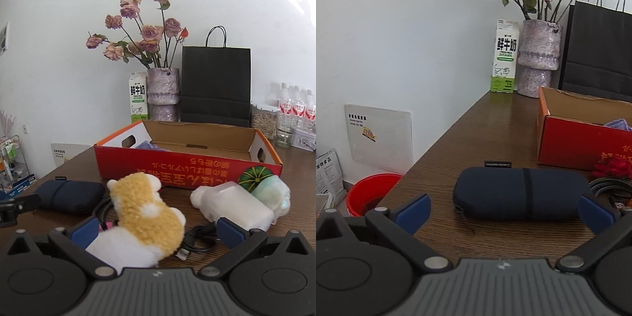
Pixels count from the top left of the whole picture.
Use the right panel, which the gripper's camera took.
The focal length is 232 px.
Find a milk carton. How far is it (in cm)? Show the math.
Location: (505, 55)
Opposite edges: (494, 56), (516, 58)
Apparent size = √((516 - 494)² + (58 - 56)²) = 22 px
Real size ≈ 7.0 cm
Distance = focal length × real size / apparent size = 232 × 7.0 / 22 = 73.8 cm
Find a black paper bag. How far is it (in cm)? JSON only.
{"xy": [606, 51], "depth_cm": 63.0}
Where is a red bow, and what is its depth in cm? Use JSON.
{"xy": [614, 168], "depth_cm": 27.1}
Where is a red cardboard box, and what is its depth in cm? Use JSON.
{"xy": [615, 147], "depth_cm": 29.9}
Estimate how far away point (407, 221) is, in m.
0.106
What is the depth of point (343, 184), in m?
1.176
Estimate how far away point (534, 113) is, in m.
0.564
